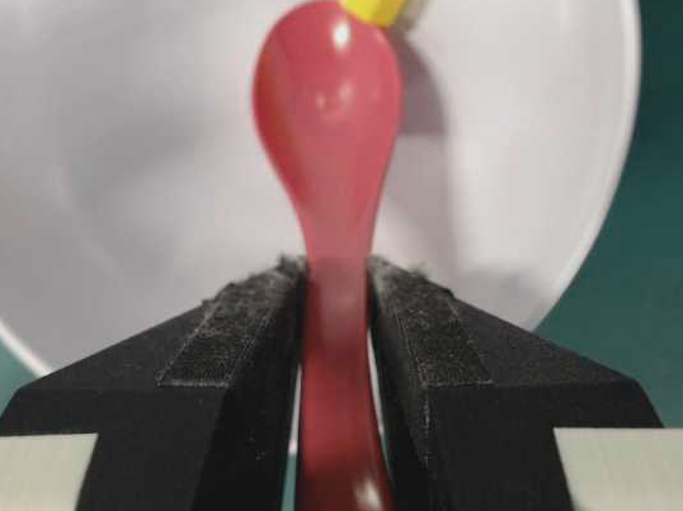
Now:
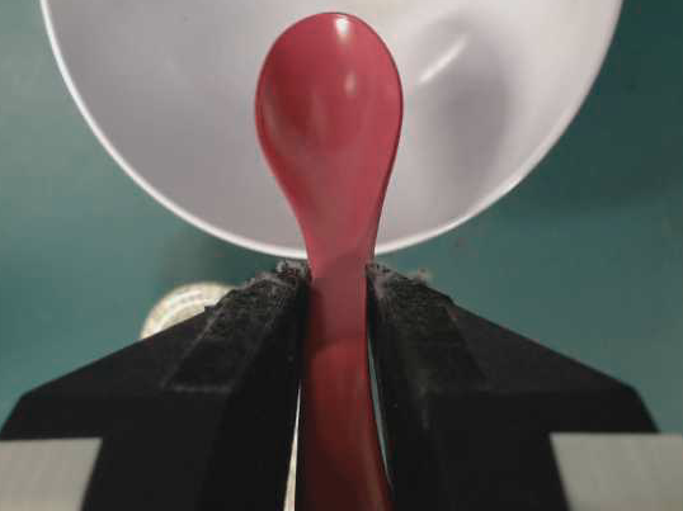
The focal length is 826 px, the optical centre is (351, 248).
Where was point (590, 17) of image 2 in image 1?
[528, 237]
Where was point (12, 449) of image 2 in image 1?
on the gripper
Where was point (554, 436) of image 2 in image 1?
on the gripper
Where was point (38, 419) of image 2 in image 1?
on the gripper
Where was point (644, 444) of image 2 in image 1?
on the gripper
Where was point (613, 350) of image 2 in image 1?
out of view
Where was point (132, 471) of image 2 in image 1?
on the gripper
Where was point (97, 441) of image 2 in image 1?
on the gripper
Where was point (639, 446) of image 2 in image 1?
on the gripper
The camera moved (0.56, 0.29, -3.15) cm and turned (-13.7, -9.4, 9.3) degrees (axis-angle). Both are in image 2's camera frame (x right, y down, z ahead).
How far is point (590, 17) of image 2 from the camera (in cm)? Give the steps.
Match in image 1: (528, 237)
Lens distortion: small
Without the rotation = (528, 237) rotated by (13.7, 9.4, -9.3) degrees = (665, -14)
Shift in x = 665 - 590 = 75 px
Pixels from centre = 665 - 351 = 314 px
Depth = (focal length * move right - pixels from centre * move ahead) / shift = (826 * 0.56 - 314 * (-3.15)) / 75 = (462.56 - (-989.1)) / 75 = 1451.66 / 75 = 19.4 cm
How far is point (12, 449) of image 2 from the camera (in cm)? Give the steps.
Match in image 1: it moves with the camera, so can't triangulate
Depth by eye: about 7.8 cm
